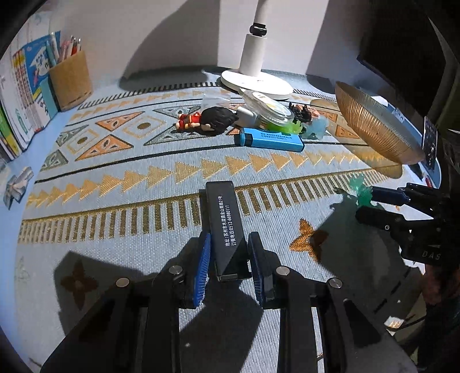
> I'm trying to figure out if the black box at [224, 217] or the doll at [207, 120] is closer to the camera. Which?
the black box
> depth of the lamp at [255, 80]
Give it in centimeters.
31.4 centimeters
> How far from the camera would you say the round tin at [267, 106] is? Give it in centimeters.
18.7 centimeters
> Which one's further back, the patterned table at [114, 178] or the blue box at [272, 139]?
the blue box
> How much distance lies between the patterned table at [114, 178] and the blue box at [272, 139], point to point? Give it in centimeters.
17.8 centimeters
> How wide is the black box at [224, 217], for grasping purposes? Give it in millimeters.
24 millimeters
